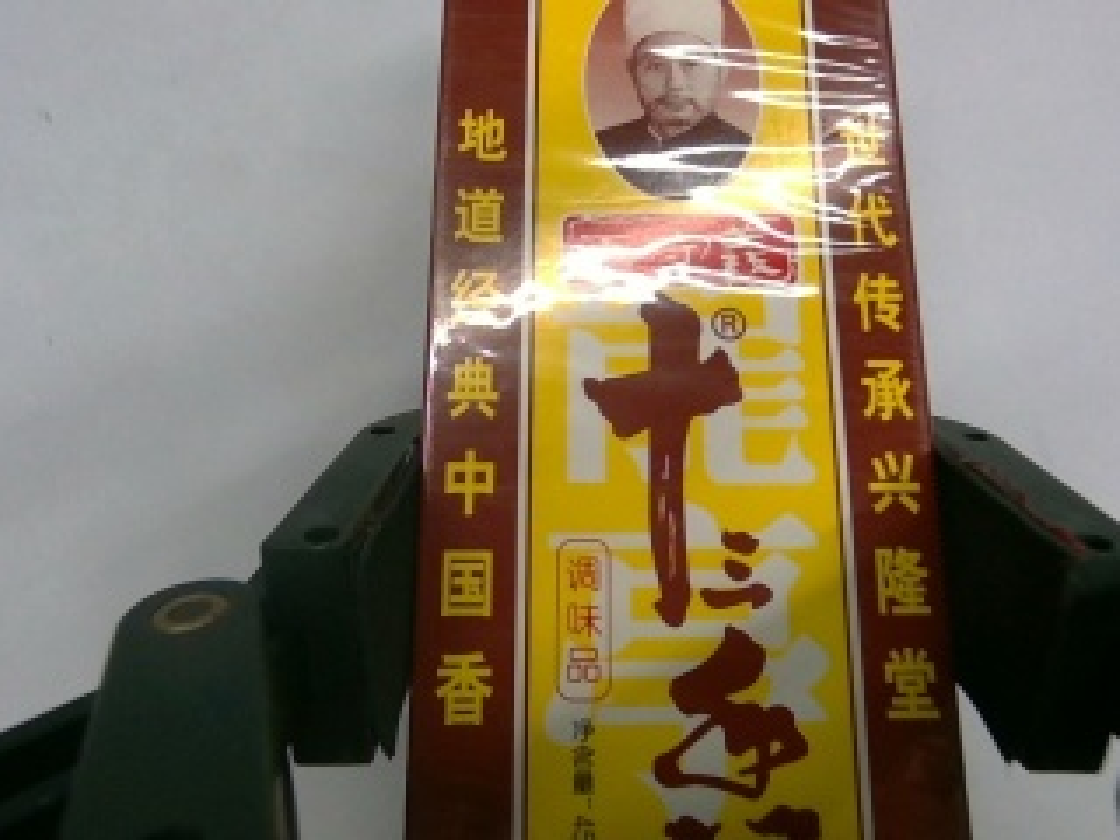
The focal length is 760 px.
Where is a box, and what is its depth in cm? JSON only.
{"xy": [684, 684], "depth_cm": 7.4}
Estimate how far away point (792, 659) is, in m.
0.074
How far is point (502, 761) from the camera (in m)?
0.072
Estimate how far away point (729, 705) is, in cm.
7.3
